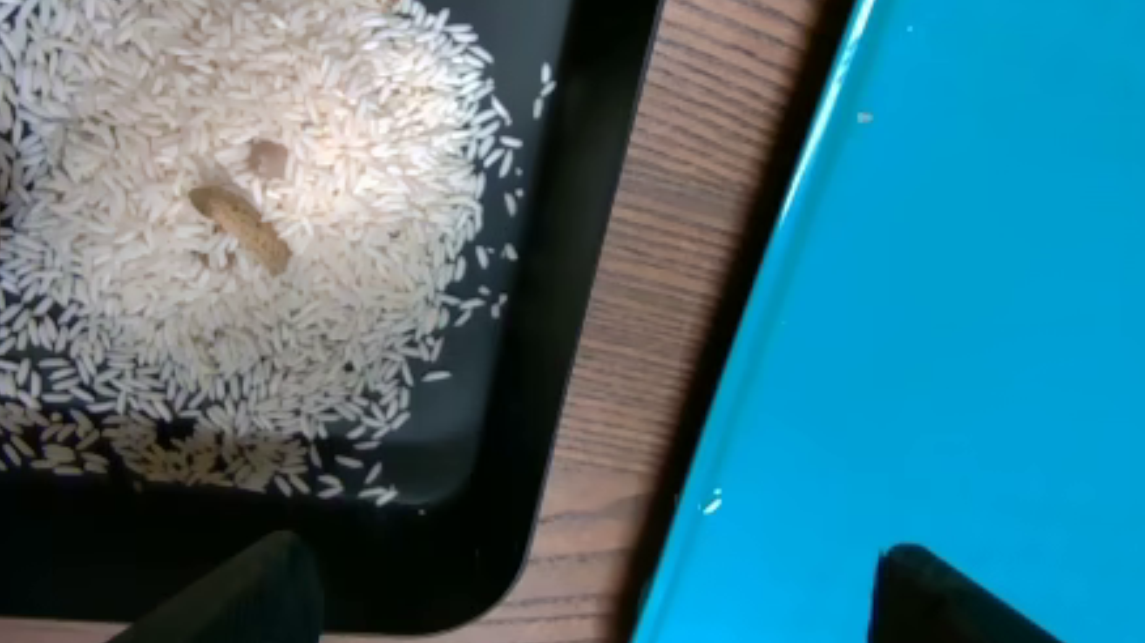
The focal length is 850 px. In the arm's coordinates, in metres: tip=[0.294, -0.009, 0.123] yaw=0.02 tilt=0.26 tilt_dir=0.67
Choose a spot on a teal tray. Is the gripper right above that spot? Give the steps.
Teal tray: pixel (1067, 197)
Going straight down, the gripper lands at: (490, 260)
Offset right in the image ≈ 0.170 m
Offset up in the image ≈ 0.011 m
Image right, in the arm's axes = (cos(yaw), sin(yaw)) = (cos(0.02), sin(0.02)) = (1.000, 0.020)
Image up, in the arm's axes = (-sin(yaw), cos(yaw)) = (-0.020, 1.000)
Move = offset right * image right + offset up * image up = 0.170 * (1.000, 0.020) + 0.011 * (-0.020, 1.000) = (0.170, 0.014) m
Goal = tip + move = (0.294, -0.009) + (0.170, 0.014) = (0.464, 0.005) m
Distance to move = sqrt(0.170^2 + 0.014^2) = 0.171 m
Lined up (within 0.02 m)? 0.171 >= 0.02, so no
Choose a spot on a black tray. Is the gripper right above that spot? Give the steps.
Black tray: pixel (565, 325)
Going straight down, the gripper lands at: (490, 260)
Offset right in the image ≈ 0.015 m
Offset up in the image ≈ -0.009 m
Image right, in the arm's axes = (cos(yaw), sin(yaw)) = (cos(0.02), sin(0.02)) = (1.000, 0.020)
Image up, in the arm's axes = (-sin(yaw), cos(yaw)) = (-0.020, 1.000)
Move = offset right * image right + offset up * image up = 0.015 * (1.000, 0.020) + (-0.009) * (-0.020, 1.000) = (0.015, -0.009) m
Goal = tip + move = (0.294, -0.009) + (0.015, -0.009) = (0.309, -0.018) m
Distance to move = sqrt(0.015^2 + (-0.009)^2) = 0.017 m
Lined up (within 0.02 m)? 0.017 < 0.02, so yes
